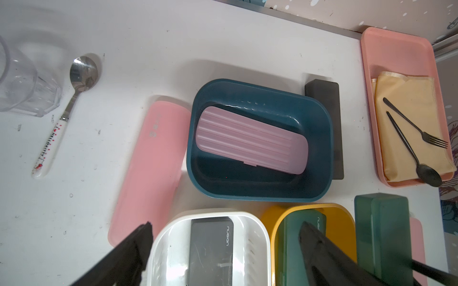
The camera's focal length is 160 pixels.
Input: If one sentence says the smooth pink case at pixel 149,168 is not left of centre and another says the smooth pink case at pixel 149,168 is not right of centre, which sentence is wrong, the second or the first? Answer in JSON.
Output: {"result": "the first"}
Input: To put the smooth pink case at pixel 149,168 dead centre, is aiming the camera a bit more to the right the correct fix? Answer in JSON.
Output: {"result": "no"}
